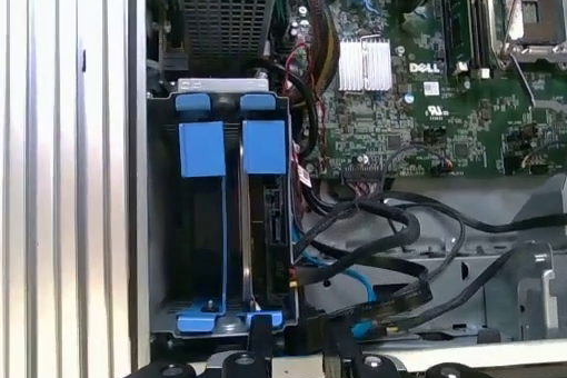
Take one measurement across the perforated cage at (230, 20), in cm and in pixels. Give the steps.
Physical size ≈ 5.0 cm
Endpoints: (183, 20), (269, 20)
Size in the image = 269 − 183 = 86 px
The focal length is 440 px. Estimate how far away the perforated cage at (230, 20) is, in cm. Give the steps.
Distance = focal length × physical size / size in the image = 440 × 5.0 / 86 = 25.6 cm
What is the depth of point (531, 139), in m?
0.37
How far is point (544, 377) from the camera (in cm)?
20.4
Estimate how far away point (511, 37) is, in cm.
37.9
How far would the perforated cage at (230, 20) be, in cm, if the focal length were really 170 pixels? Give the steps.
Distance = focal length × physical size / size in the image = 170 × 5.0 / 86 = 9.9 cm
